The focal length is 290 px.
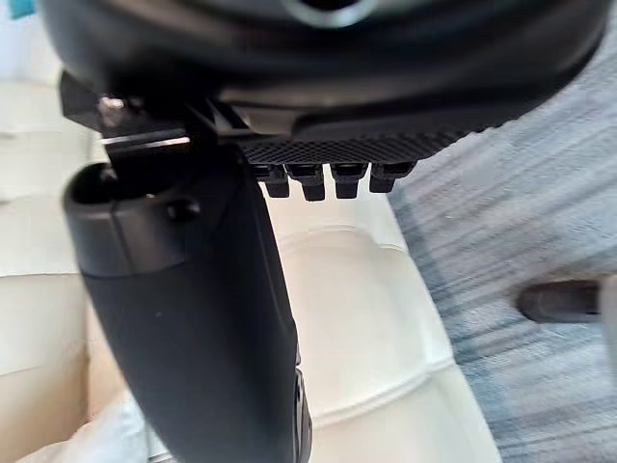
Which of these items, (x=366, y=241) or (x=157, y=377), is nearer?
(x=157, y=377)

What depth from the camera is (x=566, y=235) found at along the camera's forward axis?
1.784 ft

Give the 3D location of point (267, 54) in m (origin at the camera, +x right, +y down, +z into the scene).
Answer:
(-0.007, -0.026, 0.042)

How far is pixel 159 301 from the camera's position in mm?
50

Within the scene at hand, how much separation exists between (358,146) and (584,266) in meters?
0.657

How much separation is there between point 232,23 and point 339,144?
32 millimetres

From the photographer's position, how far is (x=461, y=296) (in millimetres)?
652

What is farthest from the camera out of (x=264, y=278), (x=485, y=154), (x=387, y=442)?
(x=485, y=154)

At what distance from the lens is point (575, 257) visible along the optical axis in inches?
20.85

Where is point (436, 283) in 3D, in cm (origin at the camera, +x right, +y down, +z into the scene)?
(29.2, 11.5, 70.3)

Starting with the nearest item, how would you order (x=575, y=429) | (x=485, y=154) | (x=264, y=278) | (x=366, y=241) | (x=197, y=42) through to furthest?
1. (x=197, y=42)
2. (x=264, y=278)
3. (x=366, y=241)
4. (x=575, y=429)
5. (x=485, y=154)

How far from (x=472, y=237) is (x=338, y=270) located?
40.3cm

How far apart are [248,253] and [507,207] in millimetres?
703

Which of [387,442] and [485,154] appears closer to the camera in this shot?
[387,442]

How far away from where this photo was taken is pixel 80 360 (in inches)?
23.81

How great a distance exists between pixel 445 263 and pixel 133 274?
0.732 metres

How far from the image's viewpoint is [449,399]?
0.932 feet

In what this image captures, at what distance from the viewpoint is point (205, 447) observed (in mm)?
67

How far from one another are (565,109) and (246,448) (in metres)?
0.794

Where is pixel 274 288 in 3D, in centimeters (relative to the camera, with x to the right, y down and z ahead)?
(-1.0, 1.3, 7.0)

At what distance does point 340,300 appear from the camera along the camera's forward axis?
40.1 cm

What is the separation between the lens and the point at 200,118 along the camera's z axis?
0.166 ft

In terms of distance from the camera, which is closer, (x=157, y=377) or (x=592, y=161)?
(x=157, y=377)
